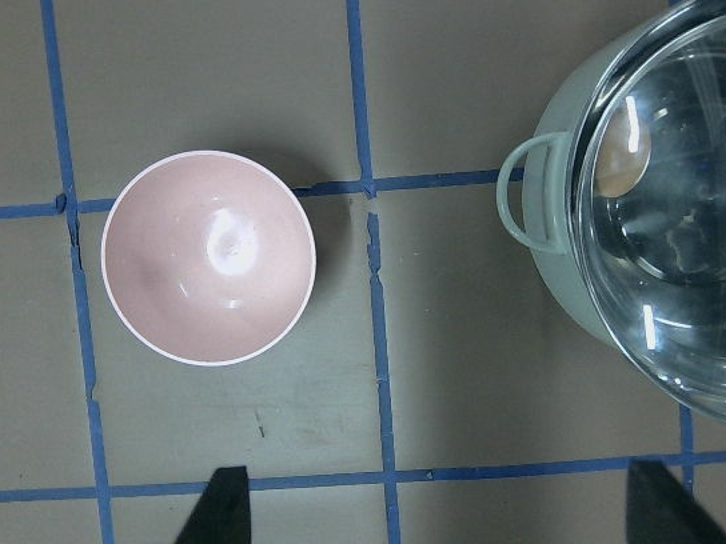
### So how far away from us is pixel [95, 346] in this picture in centimeters? Return JSON.
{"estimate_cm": 51.3}

### Checking: how far is pixel [91, 42] from my camera right now in centimeters? Return JSON.
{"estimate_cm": 48.7}

### the depth at pixel [183, 38] in centimeters? Return JSON.
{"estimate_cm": 48.2}

### How far is pixel [247, 379] from me, looking through this camera in centimeters? Return JSON.
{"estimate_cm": 50.7}

### Pixel [513, 364] and pixel [699, 323]: which of them is farther from the lens? Return JSON.
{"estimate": "pixel [513, 364]"}

### What's the distance from my viewpoint to pixel [155, 16] in centimeters? Return JSON.
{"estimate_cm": 48.1}

